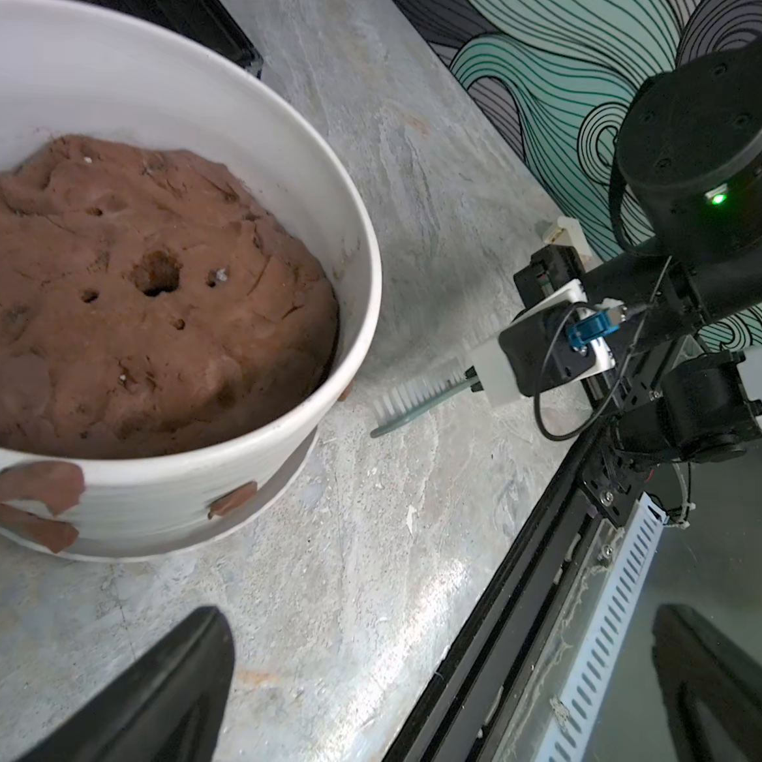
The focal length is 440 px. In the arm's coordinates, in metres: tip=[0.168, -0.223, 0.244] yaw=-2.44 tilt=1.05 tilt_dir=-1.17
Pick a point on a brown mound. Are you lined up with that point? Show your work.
Brown mound: at (96, 305)
Where the gripper would land if it went straight down: (270, 633)
Offset right in the image: about -0.115 m
Offset up in the image: about 0.119 m
Image right, in the arm's axes = (cos(yaw), sin(yaw)) = (cos(-2.44), sin(-2.44)) = (-0.764, -0.645)
Image up, in the arm's axes = (-sin(yaw), cos(yaw)) = (0.645, -0.764)
Move = offset right * image right + offset up * image up = -0.115 * (-0.764, -0.645) + 0.119 * (0.645, -0.764) = (0.165, -0.017) m
Target = tip + move = (0.168, -0.223) + (0.165, -0.017) = (0.333, -0.240) m
Length of the move = sqrt(0.165^2 + (-0.017)^2) = 0.166 m
Lined up (within 0.02 m)? 0.166 >= 0.02, so no
